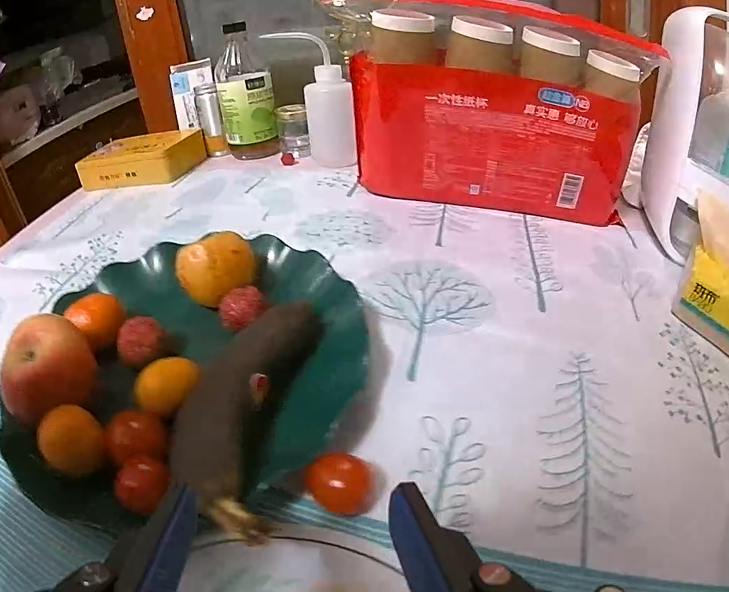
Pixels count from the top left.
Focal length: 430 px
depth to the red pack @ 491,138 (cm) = 37
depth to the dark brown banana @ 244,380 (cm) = 20
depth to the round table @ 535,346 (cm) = 27
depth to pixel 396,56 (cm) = 33
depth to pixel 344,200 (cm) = 44
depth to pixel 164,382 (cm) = 20
